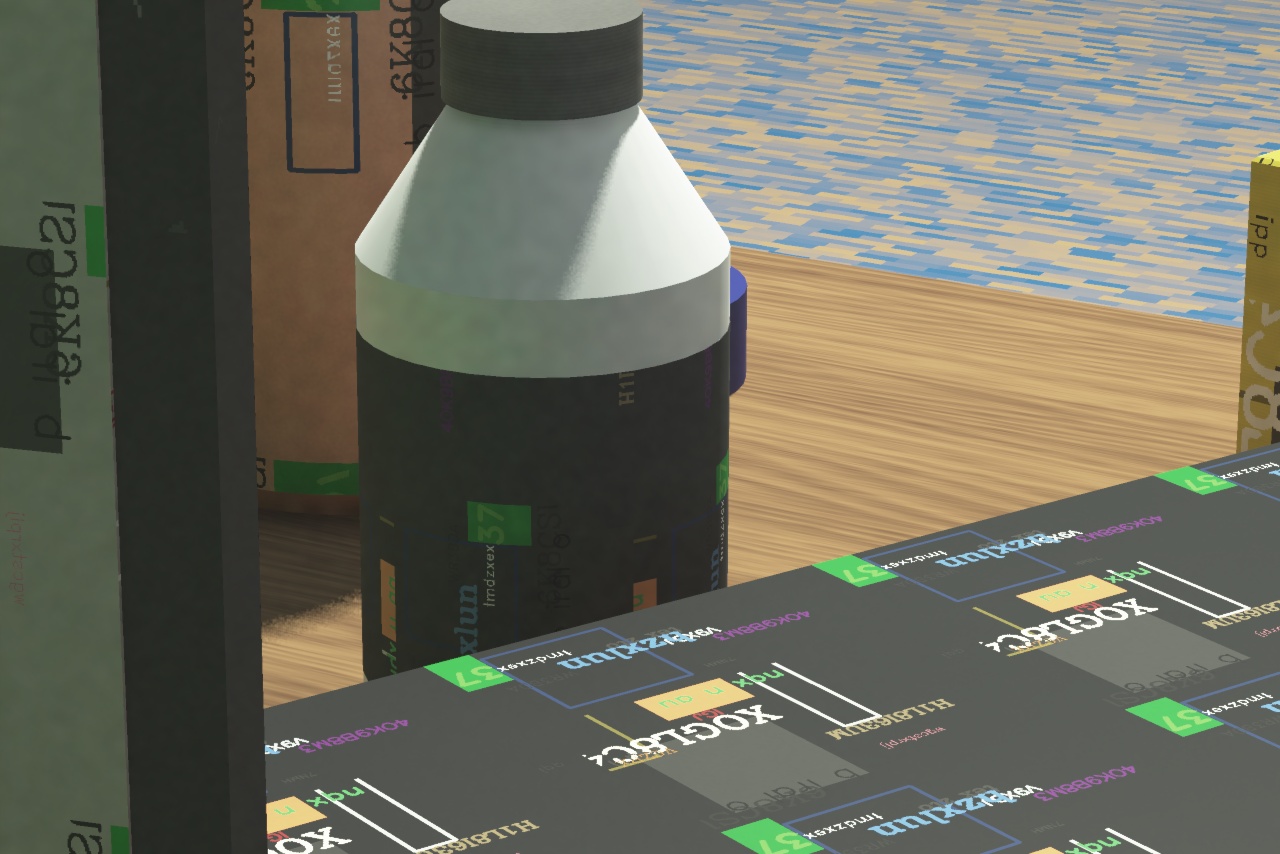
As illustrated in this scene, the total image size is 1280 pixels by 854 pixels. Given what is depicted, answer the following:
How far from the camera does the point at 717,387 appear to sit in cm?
61.5

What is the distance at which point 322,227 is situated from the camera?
28.45 inches

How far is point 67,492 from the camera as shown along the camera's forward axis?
336 millimetres

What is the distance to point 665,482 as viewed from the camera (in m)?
0.608

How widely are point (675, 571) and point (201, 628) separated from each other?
280 millimetres

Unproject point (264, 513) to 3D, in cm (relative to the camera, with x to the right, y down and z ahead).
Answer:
(-6.8, 1.6, 74.7)

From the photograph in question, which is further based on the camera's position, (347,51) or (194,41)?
(347,51)

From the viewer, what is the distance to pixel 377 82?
71.5 centimetres

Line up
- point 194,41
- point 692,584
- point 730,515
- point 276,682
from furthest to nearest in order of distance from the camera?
point 730,515
point 276,682
point 692,584
point 194,41

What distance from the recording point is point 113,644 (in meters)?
0.339

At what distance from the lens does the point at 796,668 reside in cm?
52.8

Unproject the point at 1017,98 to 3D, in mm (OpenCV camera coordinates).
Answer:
(339, -295, 3698)

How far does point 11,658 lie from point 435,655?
0.273 meters

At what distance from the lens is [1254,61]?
3833 mm

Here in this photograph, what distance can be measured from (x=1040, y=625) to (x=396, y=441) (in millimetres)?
113

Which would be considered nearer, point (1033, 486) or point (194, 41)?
point (194, 41)

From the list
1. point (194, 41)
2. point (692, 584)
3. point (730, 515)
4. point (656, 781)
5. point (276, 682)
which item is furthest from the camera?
point (730, 515)

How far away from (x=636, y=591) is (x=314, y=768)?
0.394 ft

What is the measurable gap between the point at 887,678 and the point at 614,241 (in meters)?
0.099

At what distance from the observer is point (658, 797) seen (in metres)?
0.490

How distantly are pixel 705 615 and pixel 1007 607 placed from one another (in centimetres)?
4.0

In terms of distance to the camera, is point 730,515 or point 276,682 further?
point 730,515

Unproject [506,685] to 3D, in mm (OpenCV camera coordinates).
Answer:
(-17, 33, 523)
